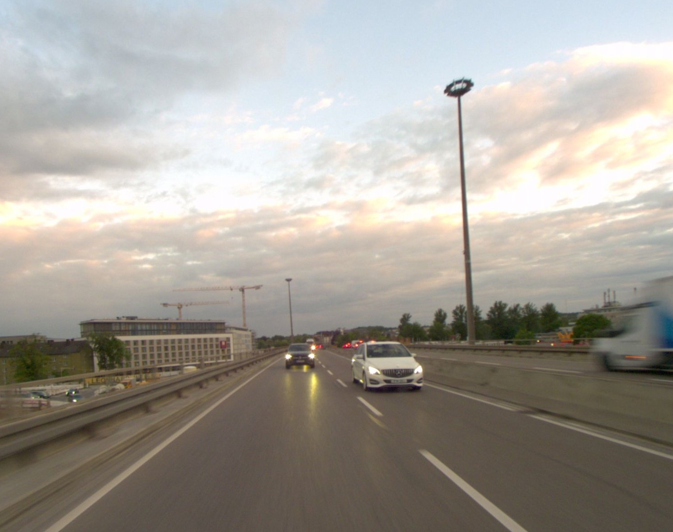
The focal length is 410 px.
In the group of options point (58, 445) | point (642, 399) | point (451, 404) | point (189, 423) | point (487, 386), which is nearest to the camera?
point (58, 445)

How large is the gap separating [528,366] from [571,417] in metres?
13.4

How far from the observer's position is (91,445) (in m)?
5.45

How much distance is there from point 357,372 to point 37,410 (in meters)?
79.6

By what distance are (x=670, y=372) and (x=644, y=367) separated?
87 centimetres

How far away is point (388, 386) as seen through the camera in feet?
48.7

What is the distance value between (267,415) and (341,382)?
24.6 feet

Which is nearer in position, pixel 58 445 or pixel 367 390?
pixel 58 445

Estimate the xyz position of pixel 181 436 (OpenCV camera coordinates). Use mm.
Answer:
(-2912, 3114, 6961)

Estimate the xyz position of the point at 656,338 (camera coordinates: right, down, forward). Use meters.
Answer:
(9.89, 2.36, 13.83)

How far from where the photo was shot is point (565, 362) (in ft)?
73.9

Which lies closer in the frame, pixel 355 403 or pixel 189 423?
pixel 189 423

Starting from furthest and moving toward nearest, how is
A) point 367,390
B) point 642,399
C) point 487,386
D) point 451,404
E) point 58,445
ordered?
1. point 367,390
2. point 487,386
3. point 451,404
4. point 642,399
5. point 58,445

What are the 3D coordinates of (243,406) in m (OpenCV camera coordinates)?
(-2.56, 3.76, 10.46)

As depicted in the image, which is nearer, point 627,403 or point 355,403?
point 627,403

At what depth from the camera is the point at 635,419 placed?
23.4 ft

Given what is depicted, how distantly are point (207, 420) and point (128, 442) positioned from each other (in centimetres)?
289

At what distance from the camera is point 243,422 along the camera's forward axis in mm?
8296

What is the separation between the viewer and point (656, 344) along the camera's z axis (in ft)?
45.1

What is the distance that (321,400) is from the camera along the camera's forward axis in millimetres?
11148

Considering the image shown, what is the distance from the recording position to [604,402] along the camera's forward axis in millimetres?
7875

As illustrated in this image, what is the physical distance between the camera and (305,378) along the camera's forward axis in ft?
60.5

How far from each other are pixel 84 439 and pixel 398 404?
7.41 m
